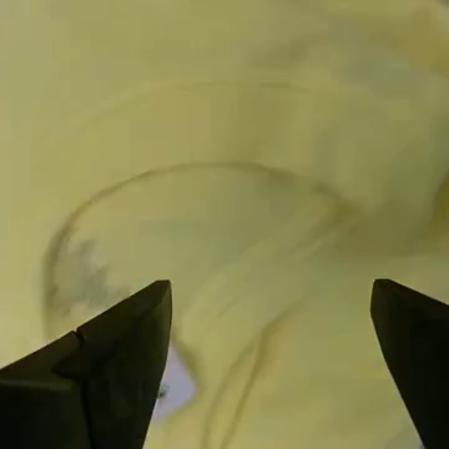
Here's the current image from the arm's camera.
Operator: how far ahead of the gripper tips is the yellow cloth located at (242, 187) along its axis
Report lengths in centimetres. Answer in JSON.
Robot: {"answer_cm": 3}
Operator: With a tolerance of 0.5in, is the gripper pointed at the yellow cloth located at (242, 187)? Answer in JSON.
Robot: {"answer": false}
